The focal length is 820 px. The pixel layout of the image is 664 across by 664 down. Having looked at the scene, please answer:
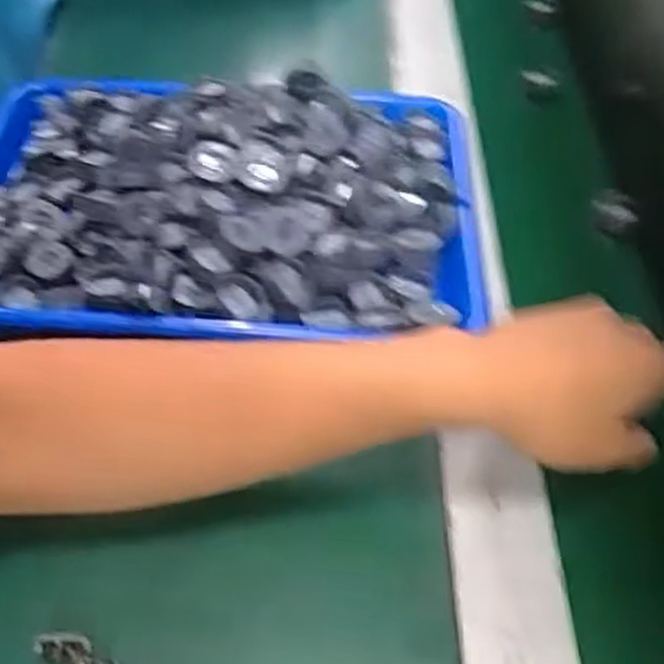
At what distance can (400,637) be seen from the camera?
36.6 centimetres

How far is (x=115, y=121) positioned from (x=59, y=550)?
1.035ft

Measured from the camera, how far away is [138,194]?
491 millimetres

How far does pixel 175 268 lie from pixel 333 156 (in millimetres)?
129

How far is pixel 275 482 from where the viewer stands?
1.383ft

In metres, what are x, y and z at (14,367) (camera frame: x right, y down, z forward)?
(-0.140, 0.016, 0.349)

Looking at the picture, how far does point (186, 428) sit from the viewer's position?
35.6 centimetres

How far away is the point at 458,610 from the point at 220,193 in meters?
0.275

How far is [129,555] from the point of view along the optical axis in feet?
1.248

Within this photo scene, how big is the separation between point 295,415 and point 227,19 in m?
0.558

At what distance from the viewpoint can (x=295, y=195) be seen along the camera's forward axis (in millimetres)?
510

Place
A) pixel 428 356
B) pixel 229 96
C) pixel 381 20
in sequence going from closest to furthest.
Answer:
pixel 428 356
pixel 229 96
pixel 381 20

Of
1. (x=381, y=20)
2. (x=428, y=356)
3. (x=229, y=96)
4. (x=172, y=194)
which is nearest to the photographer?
(x=428, y=356)

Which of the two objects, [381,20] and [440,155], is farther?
[381,20]

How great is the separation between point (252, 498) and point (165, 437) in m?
0.078

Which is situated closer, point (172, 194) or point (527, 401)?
point (527, 401)

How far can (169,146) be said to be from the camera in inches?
21.03

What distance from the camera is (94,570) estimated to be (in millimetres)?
373

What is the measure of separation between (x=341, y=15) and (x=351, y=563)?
0.561 metres

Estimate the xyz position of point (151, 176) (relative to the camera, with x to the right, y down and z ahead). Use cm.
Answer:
(-11.5, -9.7, 51.0)

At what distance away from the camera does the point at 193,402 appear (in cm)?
36.0

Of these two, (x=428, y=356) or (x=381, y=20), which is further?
(x=381, y=20)

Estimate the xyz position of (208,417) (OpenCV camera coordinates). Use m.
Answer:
(-0.056, 0.038, 0.359)
